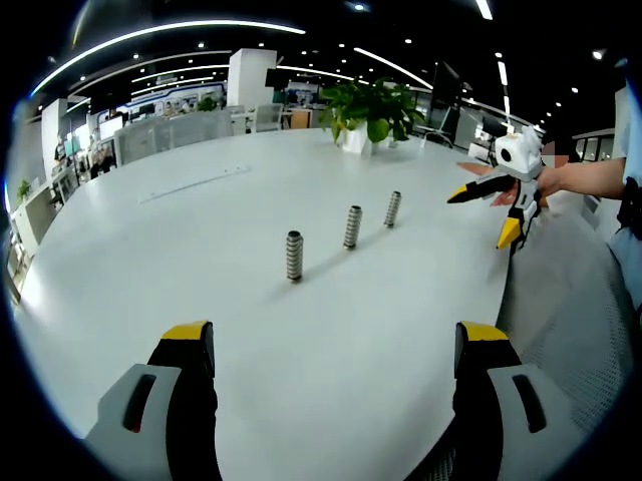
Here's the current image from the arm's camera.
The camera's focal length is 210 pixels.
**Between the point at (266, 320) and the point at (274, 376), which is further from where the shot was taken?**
the point at (266, 320)

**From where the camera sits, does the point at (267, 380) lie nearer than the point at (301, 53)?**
yep

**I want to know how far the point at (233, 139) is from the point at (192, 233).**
0.773 m

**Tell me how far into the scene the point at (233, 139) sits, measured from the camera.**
0.846 m

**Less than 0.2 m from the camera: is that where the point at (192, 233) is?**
nope

